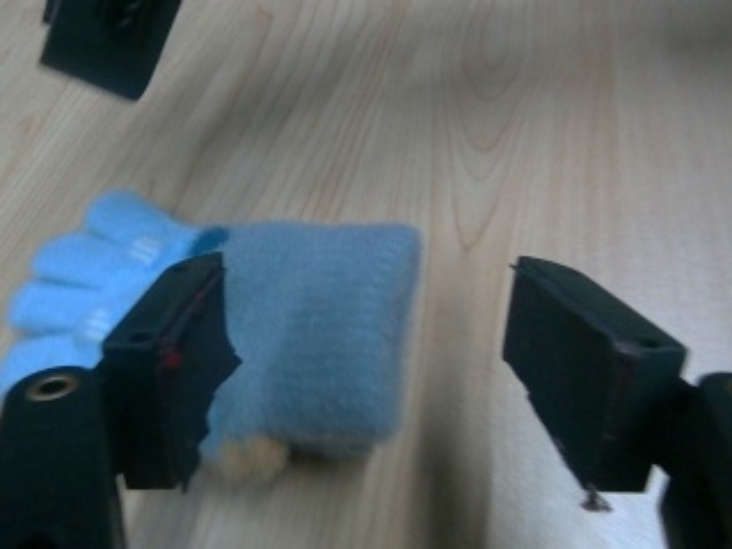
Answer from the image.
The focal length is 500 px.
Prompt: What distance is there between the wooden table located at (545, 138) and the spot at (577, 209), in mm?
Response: Roughly 35 millimetres in a straight line.

